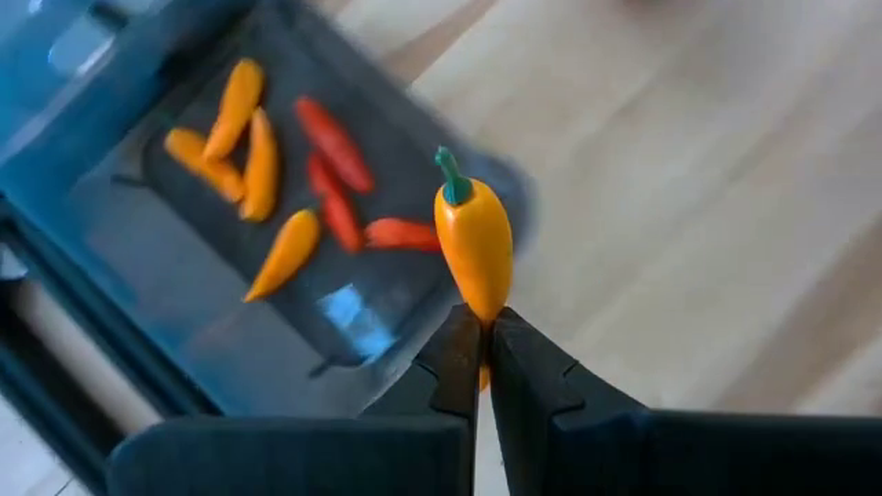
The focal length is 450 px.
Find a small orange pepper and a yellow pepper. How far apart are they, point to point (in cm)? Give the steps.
Small orange pepper: pixel (185, 142), depth ≈ 23.3 cm
Yellow pepper: pixel (240, 98), depth ≈ 23.4 cm
Gap across the image ≈ 3.7 cm
Depth gap = 23.4 − 23.3 = 0.1 cm
Total distance = √(gap across the image² + depth gap²) = √(3.7² + 0.1²) = 3.7 cm
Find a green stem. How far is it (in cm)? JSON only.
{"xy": [458, 194], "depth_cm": 9.8}
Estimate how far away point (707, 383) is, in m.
0.234
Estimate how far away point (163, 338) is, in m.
0.243
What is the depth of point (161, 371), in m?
0.232
